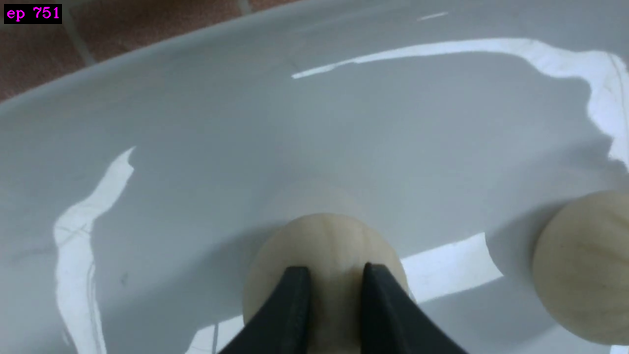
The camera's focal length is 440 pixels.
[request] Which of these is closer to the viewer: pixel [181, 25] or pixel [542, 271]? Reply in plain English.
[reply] pixel [181, 25]
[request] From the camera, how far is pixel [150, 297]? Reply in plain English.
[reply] It's about 5.9 inches away.
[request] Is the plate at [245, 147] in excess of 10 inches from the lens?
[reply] No.
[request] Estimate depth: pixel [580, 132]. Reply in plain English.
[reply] About 6.3 inches.
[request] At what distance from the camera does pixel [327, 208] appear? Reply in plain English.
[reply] It's 6.1 inches away.
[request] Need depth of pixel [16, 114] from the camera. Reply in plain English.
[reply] Approximately 5.1 inches.
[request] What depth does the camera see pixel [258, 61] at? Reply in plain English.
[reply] 5.3 inches or so.
